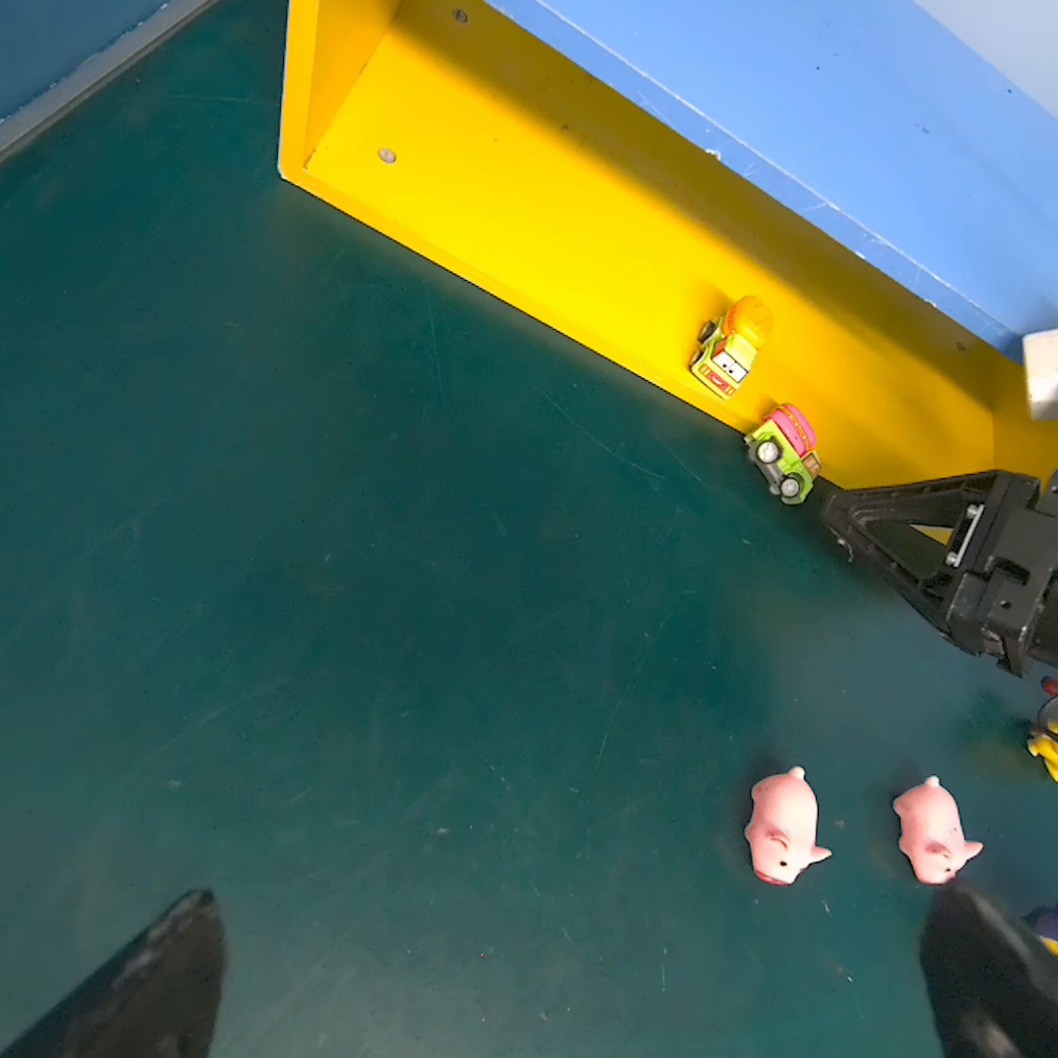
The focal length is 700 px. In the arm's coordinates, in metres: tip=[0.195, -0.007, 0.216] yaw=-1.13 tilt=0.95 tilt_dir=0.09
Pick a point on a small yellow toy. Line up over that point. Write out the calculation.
Small yellow toy: pixel (743, 329)
Where the gripper would land: (341, 853)
Offset right in the image ≈ 0.178 m
Offset up in the image ≈ 0.244 m
Image right, in the arm's axes = (cos(yaw), sin(yaw)) = (cos(-1.13), sin(-1.13)) = (0.427, -0.904)
Image up, in the arm's axes = (-sin(yaw), cos(yaw)) = (0.904, 0.427)
Move = offset right × image right + offset up × image up = 0.178 × (0.427, -0.904) + 0.244 × (0.904, 0.427) = (0.297, -0.057) m
New position = tip + move = (0.195, -0.007) + (0.297, -0.057) = (0.492, -0.064) m
Length of the move = √(0.297² + (-0.057)²) = 0.302 m
Already lined up (within 0.02 m)? 0.302 ≥ 0.02, so no
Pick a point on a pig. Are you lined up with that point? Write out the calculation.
Pig: pixel (784, 847)
Where the gripper would land: (341, 853)
Offset right in the image ≈ 0.192 m
Offset up in the image ≈ 0.000 m
Image right, in the arm's axes = (cos(yaw), sin(yaw)) = (cos(-1.13), sin(-1.13)) = (0.427, -0.904)
Image up, in the arm's axes = (-sin(yaw), cos(yaw)) = (0.904, 0.427)
Move = offset right × image right + offset up × image up = 0.192 × (0.427, -0.904) + 0.000 × (0.904, 0.427) = (0.082, -0.174) m
New position = tip + move = (0.195, -0.007) + (0.082, -0.174) = (0.277, -0.181) m
Length of the move = √(0.082² + (-0.174)²) = 0.192 m
Lined up (within 0.02 m)? 0.192 ≥ 0.02, so no
